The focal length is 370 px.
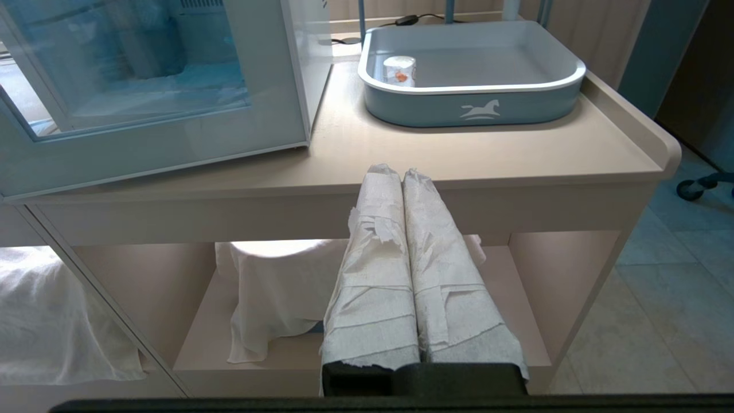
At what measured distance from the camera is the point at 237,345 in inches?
32.68

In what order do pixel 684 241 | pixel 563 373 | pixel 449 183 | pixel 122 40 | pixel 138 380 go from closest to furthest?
pixel 449 183
pixel 122 40
pixel 138 380
pixel 563 373
pixel 684 241

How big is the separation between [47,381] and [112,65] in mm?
711

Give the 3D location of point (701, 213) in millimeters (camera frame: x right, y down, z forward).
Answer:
(1425, 21, 1587)

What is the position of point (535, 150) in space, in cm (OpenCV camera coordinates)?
(21.9, -7.5, 48.8)

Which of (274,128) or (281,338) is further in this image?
(281,338)

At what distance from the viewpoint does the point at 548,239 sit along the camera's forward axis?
766 millimetres

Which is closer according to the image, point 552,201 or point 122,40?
point 552,201

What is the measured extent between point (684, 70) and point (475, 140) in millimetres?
2130

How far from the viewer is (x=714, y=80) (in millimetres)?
1767

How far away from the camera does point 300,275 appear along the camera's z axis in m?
0.74

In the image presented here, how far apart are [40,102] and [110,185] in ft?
0.47

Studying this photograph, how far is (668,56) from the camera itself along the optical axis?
5.409 ft

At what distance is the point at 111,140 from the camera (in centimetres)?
45.2

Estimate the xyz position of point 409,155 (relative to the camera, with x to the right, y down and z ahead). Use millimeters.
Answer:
(54, -69, 497)

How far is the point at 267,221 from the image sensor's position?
50.2cm

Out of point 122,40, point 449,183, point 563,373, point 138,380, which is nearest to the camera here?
point 449,183

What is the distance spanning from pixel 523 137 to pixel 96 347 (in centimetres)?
93.2

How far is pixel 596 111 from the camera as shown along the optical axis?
55.6 cm

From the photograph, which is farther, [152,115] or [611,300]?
[611,300]

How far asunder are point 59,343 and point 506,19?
3.886ft

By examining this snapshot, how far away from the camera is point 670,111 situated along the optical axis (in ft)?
6.69

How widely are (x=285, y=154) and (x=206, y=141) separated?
10.3cm
